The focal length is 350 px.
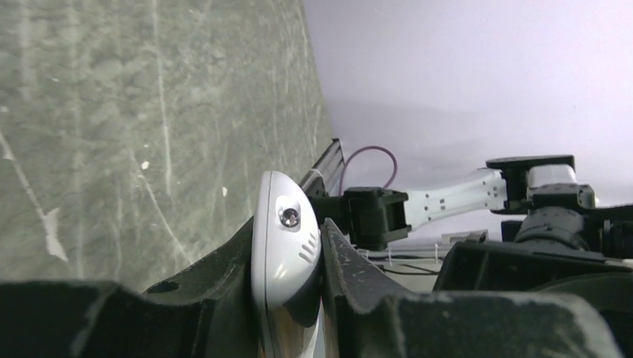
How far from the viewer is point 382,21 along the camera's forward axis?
67.6 cm

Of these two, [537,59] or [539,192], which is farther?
[537,59]

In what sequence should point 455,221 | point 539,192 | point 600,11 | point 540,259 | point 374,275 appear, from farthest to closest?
point 455,221
point 600,11
point 539,192
point 540,259
point 374,275

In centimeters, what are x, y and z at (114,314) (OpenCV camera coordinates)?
(-2.2, 1.5, 3.8)

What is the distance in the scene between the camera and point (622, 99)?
63.5 centimetres

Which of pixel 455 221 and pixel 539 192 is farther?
pixel 455 221

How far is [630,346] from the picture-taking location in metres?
0.200

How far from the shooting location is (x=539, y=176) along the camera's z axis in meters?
0.513

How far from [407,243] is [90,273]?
739 mm

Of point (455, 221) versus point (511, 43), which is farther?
point (455, 221)

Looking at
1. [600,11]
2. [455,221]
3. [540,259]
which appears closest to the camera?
[540,259]

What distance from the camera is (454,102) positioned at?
0.702 meters

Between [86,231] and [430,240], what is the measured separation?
2.468ft

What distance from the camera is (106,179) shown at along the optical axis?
9.31 inches

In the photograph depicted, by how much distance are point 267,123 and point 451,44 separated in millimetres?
406

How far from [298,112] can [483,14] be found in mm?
374

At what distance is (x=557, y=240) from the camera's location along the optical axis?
264 millimetres

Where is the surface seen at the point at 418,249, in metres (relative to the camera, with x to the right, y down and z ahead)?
(0.242, 0.167, 0.839)

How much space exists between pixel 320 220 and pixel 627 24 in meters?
0.600

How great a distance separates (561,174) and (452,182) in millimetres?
145

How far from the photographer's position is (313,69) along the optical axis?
70.3 centimetres

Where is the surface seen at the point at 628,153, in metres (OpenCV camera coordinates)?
(0.591, -0.048, 0.672)

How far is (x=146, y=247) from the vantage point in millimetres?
262
